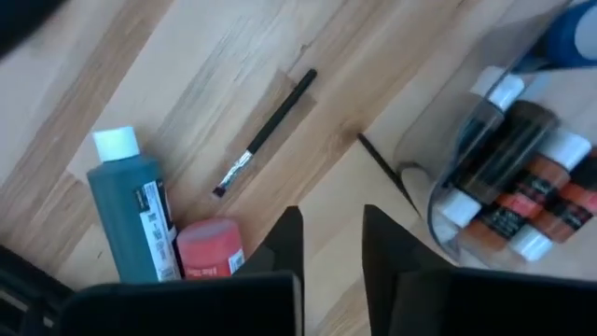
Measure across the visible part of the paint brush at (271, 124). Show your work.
Real size ≈ 13.1 cm
Opposite edges: (215, 195), (314, 70)
Apparent size = √((314 − 215)² + (195 − 70)²) = 159 px
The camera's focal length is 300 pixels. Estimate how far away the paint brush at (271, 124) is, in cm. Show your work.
Distance = focal length × real size / apparent size = 300 × 13.1 / 159 = 24.7 cm
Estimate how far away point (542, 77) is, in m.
0.230
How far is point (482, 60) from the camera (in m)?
0.228
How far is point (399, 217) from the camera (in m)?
0.264
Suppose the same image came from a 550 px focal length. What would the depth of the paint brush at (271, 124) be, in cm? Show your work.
Distance = focal length × real size / apparent size = 550 × 13.1 / 159 = 45.3 cm
